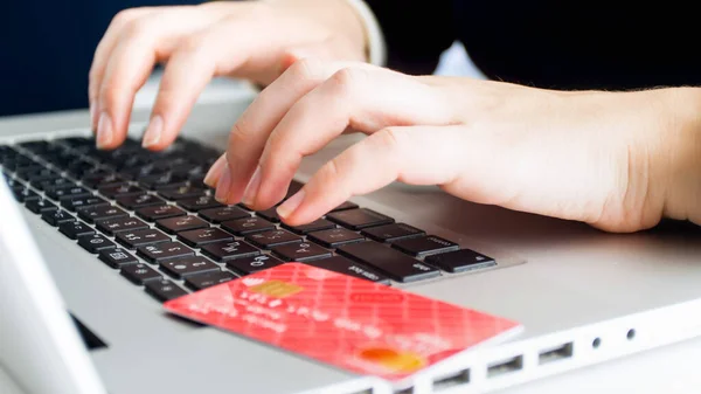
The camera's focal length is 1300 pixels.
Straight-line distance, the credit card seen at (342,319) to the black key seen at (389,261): 48 millimeters.
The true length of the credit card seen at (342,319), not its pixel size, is 95 millimeters.
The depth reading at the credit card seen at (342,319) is 350 millimeters.
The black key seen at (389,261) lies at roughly 394 millimeters from the camera.
